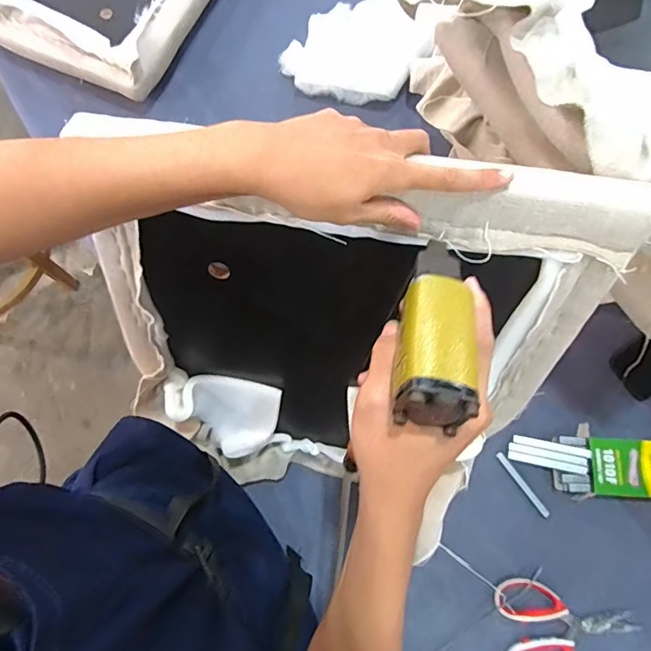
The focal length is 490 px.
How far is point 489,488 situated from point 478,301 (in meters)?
0.476

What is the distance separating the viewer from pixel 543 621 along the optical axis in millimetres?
671

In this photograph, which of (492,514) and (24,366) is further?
(24,366)

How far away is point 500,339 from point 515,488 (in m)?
0.354

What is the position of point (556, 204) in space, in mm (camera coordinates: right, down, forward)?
(169, -89, 362)

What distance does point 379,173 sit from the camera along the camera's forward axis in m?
0.333

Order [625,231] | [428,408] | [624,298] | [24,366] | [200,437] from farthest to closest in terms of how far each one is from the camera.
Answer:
1. [24,366]
2. [200,437]
3. [624,298]
4. [625,231]
5. [428,408]

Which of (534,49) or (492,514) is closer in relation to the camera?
(534,49)

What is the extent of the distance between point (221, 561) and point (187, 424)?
0.214 metres

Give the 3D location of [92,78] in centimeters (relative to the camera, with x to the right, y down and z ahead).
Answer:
(-39.4, -41.8, 80.0)

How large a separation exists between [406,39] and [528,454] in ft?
2.255

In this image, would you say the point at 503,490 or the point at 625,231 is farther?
the point at 503,490

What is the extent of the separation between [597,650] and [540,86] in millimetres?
692

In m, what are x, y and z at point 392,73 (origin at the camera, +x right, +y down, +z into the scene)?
(0.114, -0.432, 0.825)

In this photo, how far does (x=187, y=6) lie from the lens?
81.8 centimetres

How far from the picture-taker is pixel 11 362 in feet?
4.867

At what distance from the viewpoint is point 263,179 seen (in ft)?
0.997

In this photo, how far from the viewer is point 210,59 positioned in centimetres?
86.6

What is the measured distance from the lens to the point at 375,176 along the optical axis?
13.10 inches

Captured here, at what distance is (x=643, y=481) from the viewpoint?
2.273ft

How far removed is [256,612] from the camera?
45.9cm

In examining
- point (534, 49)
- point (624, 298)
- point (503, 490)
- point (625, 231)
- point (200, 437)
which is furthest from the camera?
point (503, 490)

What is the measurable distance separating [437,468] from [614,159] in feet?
0.924
